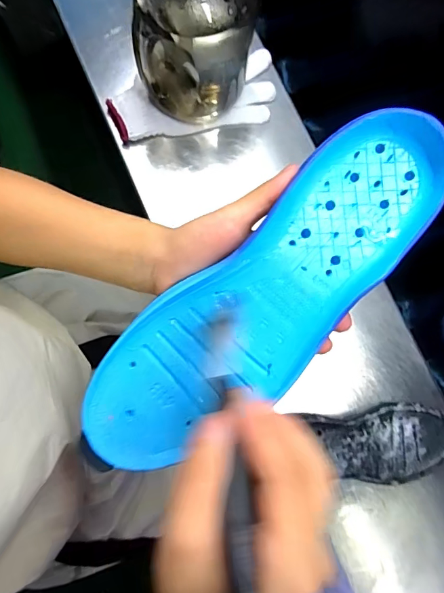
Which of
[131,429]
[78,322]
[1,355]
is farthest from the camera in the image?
[78,322]

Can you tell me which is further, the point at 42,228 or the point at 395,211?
the point at 42,228

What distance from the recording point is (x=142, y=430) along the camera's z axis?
0.271 metres

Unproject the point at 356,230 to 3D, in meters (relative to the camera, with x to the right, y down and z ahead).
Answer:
(0.084, -0.042, 0.275)

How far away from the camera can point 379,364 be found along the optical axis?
0.517 m

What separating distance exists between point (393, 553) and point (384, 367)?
207 millimetres

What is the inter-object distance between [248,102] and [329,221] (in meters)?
0.364

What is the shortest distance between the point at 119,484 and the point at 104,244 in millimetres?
233

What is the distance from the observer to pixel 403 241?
266mm

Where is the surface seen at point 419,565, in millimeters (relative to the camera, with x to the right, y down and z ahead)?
(221, 303, 481)

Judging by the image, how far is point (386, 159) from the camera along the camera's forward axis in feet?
0.900

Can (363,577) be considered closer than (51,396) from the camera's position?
No

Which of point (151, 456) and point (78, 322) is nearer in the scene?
point (151, 456)

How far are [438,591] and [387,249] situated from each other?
436 mm

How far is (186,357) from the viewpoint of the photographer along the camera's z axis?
0.915ft

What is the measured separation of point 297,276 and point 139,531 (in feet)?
1.147

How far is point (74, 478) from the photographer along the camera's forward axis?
0.324m

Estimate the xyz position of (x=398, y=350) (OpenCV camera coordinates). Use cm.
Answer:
(21.2, 6.7, 52.4)

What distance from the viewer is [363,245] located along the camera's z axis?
274 millimetres

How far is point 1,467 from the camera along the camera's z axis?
22.7cm

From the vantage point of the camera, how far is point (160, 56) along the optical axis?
0.560 m

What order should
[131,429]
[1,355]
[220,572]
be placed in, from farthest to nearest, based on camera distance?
1. [131,429]
2. [1,355]
3. [220,572]

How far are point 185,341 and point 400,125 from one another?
0.610 ft
